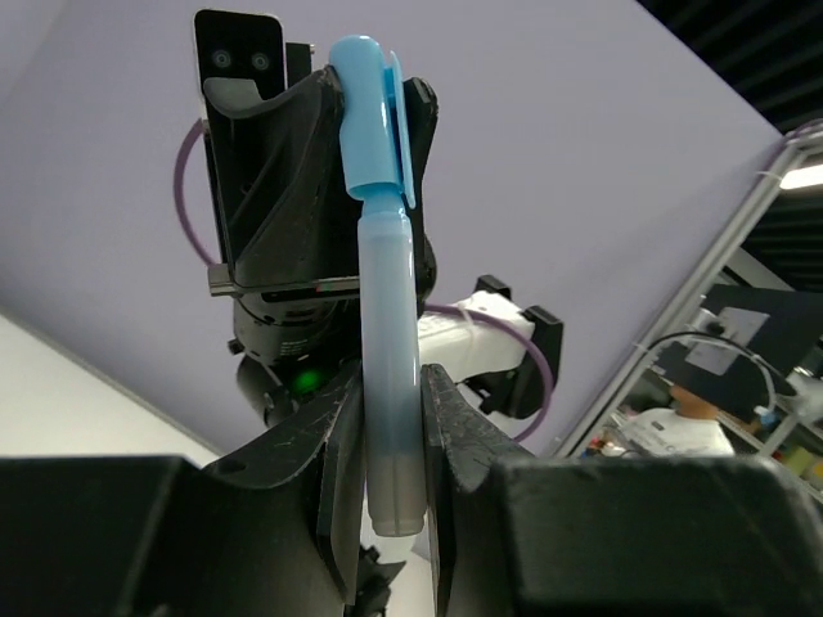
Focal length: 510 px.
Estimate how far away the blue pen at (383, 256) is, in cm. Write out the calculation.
Physical span ≈ 12.4 cm
Opposite edges: (364, 36), (407, 534)
Span in pixels = √((407 − 364)² + (534 − 36)²) = 500 px
Distance from the camera = focal length × physical span / span in pixels = 510 × 12.4 / 500 = 12.6 cm
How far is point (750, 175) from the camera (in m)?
0.780
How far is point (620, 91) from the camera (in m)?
0.754
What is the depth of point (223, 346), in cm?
79.0
